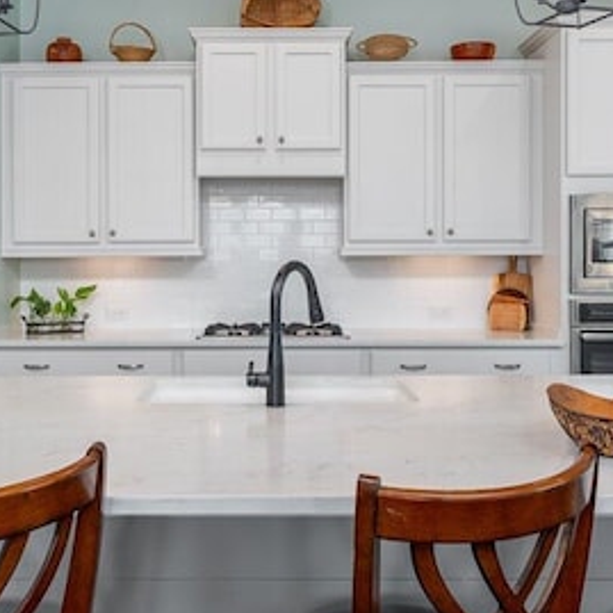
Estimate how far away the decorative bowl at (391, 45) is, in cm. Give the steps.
Edge pixels: (356, 46), (417, 46)
Physical size ≈ 30.3 cm
Apparent size = 417 − 356 = 61 px
Focal length ≈ 820 px
Distance = focal length × physical size ÷ apparent size = 820 × 30.3 ÷ 61 = 407.3 cm
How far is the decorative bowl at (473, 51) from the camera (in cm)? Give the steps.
Edge pixels: (450, 50), (497, 50)
Physical size ≈ 23.1 cm
Apparent size = 497 − 450 = 47 px
Distance = focal length × physical size ÷ apparent size = 820 × 23.1 ÷ 47 = 403.0 cm
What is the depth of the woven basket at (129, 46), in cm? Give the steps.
Edge pixels: (108, 42), (157, 42)
Physical size ≈ 24.7 cm
Apparent size = 157 − 108 = 49 px
Distance = focal length × physical size ÷ apparent size = 820 × 24.7 ÷ 49 = 413.3 cm
